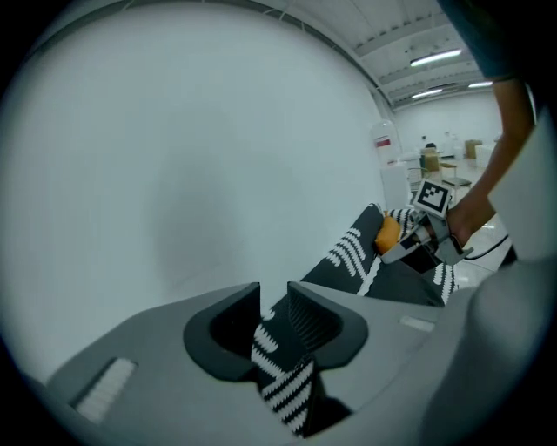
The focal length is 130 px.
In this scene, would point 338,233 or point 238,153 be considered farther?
point 338,233

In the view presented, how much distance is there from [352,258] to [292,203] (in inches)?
18.50

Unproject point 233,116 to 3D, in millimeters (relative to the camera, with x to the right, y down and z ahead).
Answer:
(-162, -393, 398)

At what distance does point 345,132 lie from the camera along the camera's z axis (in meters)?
0.815

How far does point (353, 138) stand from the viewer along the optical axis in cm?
87.9

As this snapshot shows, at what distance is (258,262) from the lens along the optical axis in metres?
0.454

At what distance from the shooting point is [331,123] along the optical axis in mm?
717

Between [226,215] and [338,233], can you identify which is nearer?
[226,215]

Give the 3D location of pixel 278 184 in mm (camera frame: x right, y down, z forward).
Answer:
(3, -147, 500)

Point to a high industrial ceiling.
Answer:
(409, 39)

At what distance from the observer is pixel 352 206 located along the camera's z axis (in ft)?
2.668

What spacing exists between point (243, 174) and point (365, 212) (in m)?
0.920

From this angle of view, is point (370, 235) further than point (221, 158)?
Yes

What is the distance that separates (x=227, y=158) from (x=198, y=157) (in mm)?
93

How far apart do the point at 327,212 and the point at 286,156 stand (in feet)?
1.148

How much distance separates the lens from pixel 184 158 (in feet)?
1.067

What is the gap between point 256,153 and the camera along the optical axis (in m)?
0.452

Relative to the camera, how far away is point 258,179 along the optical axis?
1.506 feet
